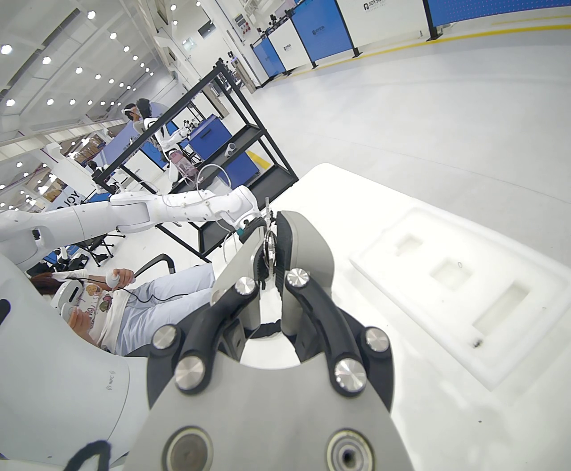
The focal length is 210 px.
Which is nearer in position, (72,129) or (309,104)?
(309,104)

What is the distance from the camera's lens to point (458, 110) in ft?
4.712

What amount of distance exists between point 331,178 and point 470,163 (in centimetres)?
101.5

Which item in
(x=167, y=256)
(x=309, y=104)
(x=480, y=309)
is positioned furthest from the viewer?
(x=309, y=104)

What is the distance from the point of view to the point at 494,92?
52.85 inches

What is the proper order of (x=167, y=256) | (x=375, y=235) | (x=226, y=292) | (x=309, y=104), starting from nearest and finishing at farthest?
(x=226, y=292) < (x=375, y=235) < (x=167, y=256) < (x=309, y=104)

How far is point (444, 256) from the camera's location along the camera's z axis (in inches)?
14.95

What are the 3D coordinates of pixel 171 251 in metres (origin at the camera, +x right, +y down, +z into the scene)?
(-1.402, 0.359, 2.720)

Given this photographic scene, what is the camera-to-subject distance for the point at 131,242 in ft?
12.976

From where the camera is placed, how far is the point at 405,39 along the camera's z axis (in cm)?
282.6

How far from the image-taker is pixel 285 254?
10.1 cm

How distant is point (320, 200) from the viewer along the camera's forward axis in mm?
715

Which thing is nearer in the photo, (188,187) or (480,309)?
(480,309)

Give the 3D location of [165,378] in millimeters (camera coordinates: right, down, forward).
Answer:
(-33, 45, 59)

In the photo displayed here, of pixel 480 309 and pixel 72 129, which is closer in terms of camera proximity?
pixel 480 309

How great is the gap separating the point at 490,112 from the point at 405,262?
5.401 ft

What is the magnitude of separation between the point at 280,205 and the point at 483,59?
2384 mm

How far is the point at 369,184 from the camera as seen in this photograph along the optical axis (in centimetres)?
62.7

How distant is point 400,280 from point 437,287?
6.1 cm

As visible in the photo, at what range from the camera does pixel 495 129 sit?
1174 mm

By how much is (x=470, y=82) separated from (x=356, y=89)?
1353 millimetres

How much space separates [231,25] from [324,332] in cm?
713.6

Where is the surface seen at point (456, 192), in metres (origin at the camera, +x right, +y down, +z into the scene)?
(0.957, -0.170, 1.091)
